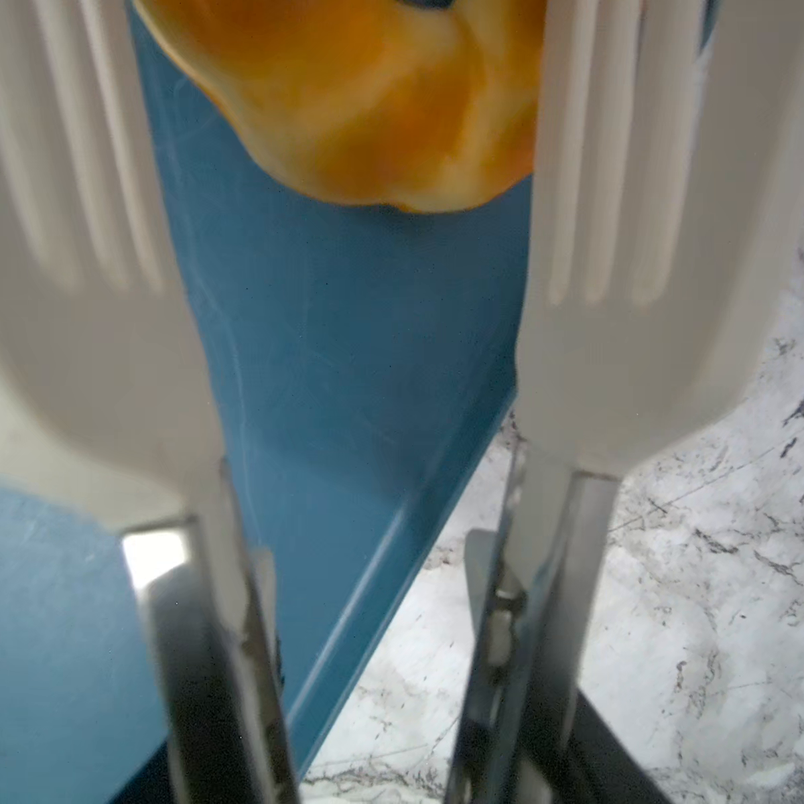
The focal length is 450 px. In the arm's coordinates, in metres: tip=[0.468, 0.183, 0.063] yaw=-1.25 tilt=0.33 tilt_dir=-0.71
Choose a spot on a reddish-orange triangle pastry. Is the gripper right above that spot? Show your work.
Reddish-orange triangle pastry: pixel (376, 98)
Going straight down, the gripper lands at: (351, 529)
Offset right in the picture ≈ 0.000 m
Offset up in the picture ≈ 0.096 m
Picture right, in the arm's axes = (cos(yaw), sin(yaw)) = (cos(-1.25), sin(-1.25)) = (0.315, -0.949)
Picture up, in the arm's axes = (-sin(yaw), cos(yaw)) = (0.949, 0.315)
Move = offset right × picture right + offset up × picture up = 0.000 × (0.315, -0.949) + 0.096 × (0.949, 0.315) = (0.091, 0.030) m
New position = tip + move = (0.468, 0.183) + (0.091, 0.030) = (0.559, 0.213) m
Distance to move = √(0.091² + 0.030²) = 0.096 m
Lined up (within 0.02 m)? 0.096 ≥ 0.02, so no
